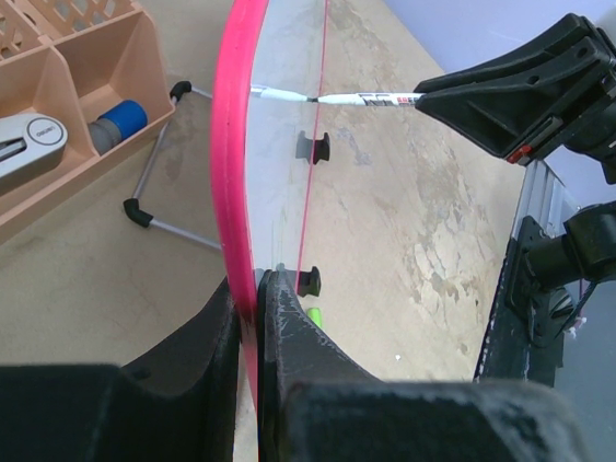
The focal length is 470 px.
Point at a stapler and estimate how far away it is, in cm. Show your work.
Position in the image: (12, 147)
Edge pixels: (0, 119), (31, 179)
Size in the image = √((31 − 0)² + (179 − 119)²) = 68 px
Physical size ≈ 3.9 cm
Distance from the camera = focal length × physical size / size in the image = 470 × 3.9 / 68 = 27.0 cm
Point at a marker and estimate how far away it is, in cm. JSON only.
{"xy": [402, 101], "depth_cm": 36.8}
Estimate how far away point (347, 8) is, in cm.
70.5
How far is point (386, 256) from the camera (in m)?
0.508
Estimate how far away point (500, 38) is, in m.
0.783
